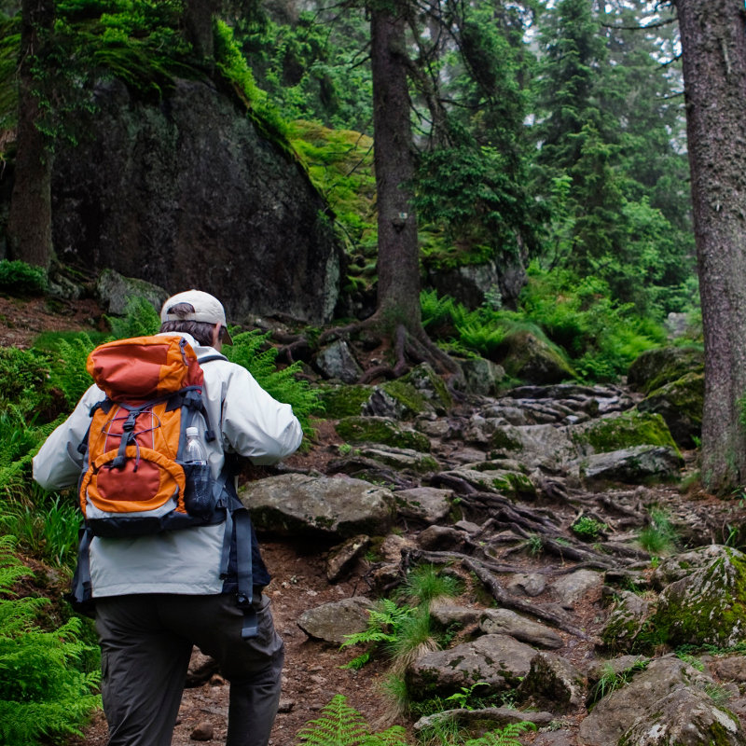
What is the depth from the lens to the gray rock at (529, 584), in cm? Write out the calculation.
Edges: (507, 584), (546, 584)
Physical size parallel to the image plane ~ 31.0 cm
Apparent size = 546 - 507 = 39 px
Focal length ~ 680 px
Depth = focal length * physical size / apparent size = 680 * 31.0 / 39 = 540.5 cm
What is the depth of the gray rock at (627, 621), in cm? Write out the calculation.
Edges: (637, 595), (610, 651)
Physical size parallel to the image plane ~ 37.9 cm
Apparent size = sqrt((637 - 610)**2 + (651 - 595)**2) = 62 px
Depth = focal length * physical size / apparent size = 680 * 37.9 / 62 = 415.7 cm
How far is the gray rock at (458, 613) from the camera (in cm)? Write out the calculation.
Edges: (429, 605), (477, 621)
Physical size parallel to the image plane ~ 35.2 cm
Apparent size = sqrt((477 - 429)**2 + (621 - 605)**2) = 51 px
Depth = focal length * physical size / apparent size = 680 * 35.2 / 51 = 469.3 cm
